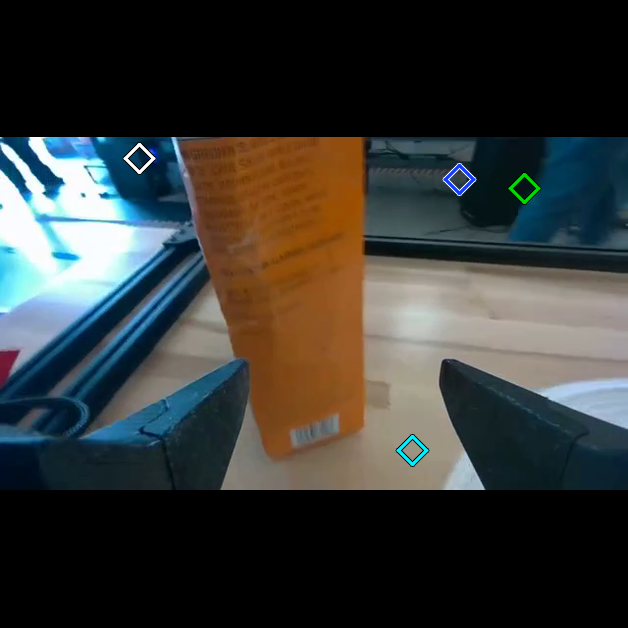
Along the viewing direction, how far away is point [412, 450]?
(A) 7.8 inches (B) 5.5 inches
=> A
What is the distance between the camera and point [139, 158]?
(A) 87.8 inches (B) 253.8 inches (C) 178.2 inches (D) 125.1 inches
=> D
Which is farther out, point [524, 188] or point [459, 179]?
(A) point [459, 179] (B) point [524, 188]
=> A
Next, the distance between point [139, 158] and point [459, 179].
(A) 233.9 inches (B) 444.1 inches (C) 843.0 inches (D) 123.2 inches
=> D
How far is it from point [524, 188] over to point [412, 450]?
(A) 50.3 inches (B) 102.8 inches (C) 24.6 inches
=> B
